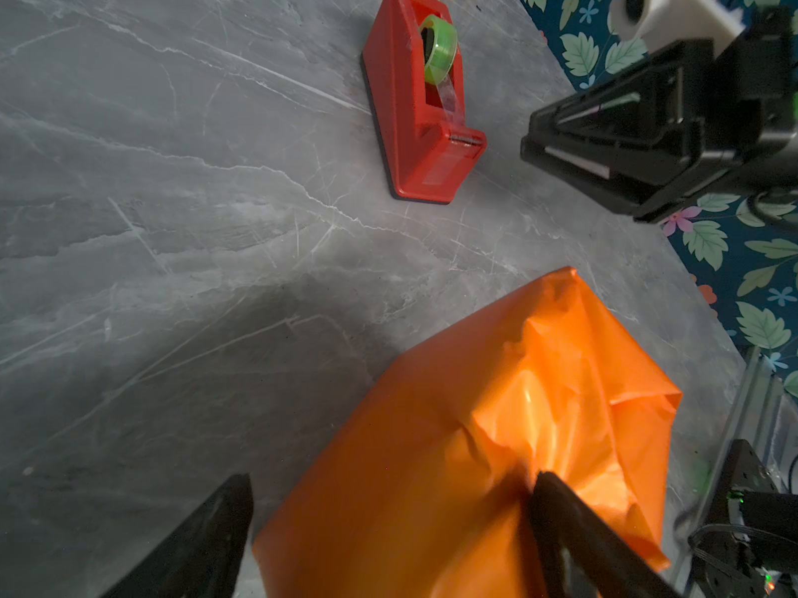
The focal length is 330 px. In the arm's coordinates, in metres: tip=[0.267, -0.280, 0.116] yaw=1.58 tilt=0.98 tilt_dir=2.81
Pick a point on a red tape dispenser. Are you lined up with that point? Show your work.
Red tape dispenser: pixel (435, 148)
Spot straight below the gripper: (398, 488)
Gap right in the image ≈ 0.056 m
Gap up in the image ≈ 0.200 m
Image right, in the arm's axes = (cos(yaw), sin(yaw)) = (cos(1.58), sin(1.58)) = (-0.009, 1.000)
Image up, in the arm's axes = (-sin(yaw), cos(yaw)) = (-1.000, -0.009)
Move = gap right · image right + gap up · image up = 0.056 · (-0.009, 1.000) + 0.200 · (-1.000, -0.009) = (-0.201, 0.054) m
New position = tip + move = (0.267, -0.280) + (-0.201, 0.054) = (0.066, -0.226) m
Distance to move = √((-0.201)² + 0.054²) = 0.208 m
Lined up (within 0.02 m)? 0.208 ≥ 0.02, so no
